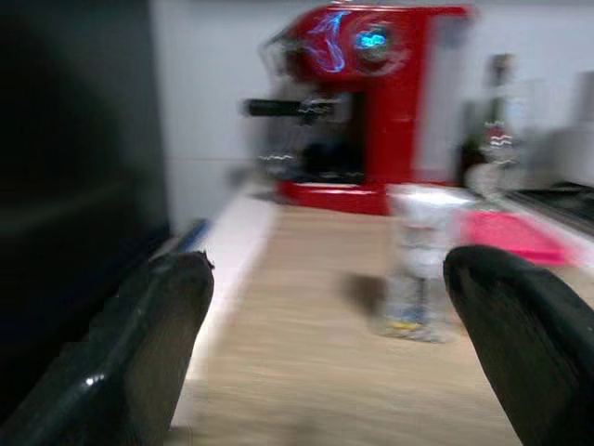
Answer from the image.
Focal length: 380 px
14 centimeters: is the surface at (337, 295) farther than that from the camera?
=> Yes
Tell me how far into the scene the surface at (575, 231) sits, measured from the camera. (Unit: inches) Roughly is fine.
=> About 20 inches
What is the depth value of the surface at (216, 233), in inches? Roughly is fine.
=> About 18 inches
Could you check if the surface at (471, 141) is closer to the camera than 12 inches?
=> No
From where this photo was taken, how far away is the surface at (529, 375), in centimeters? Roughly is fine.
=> About 7 centimeters
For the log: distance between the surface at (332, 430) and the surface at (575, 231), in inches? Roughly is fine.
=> About 19 inches
